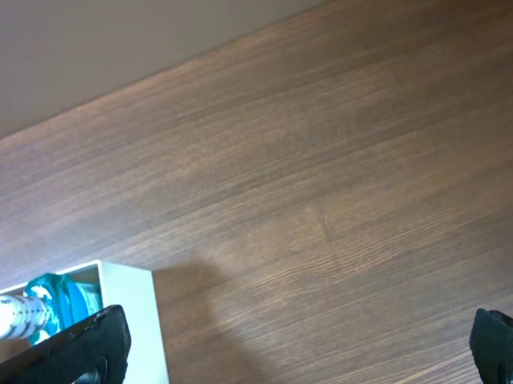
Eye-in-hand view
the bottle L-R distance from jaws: left: 22 cm
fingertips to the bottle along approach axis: 17 cm
